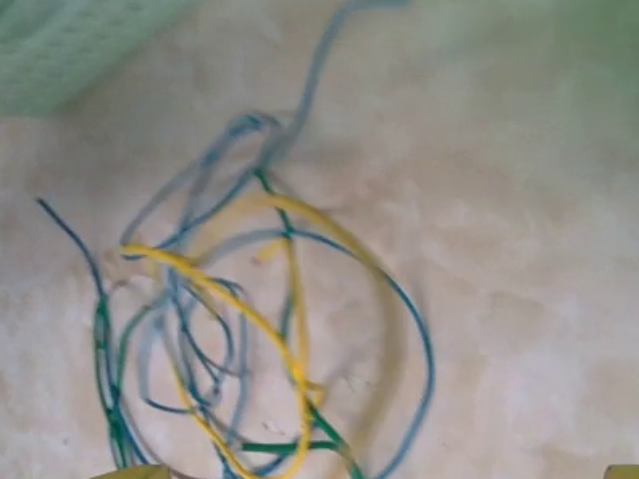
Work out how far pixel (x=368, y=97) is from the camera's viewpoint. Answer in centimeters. 23.5
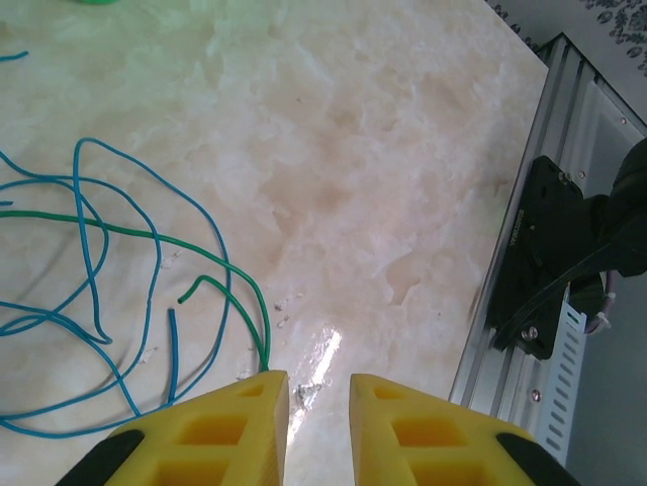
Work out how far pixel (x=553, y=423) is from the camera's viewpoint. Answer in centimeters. 32.7
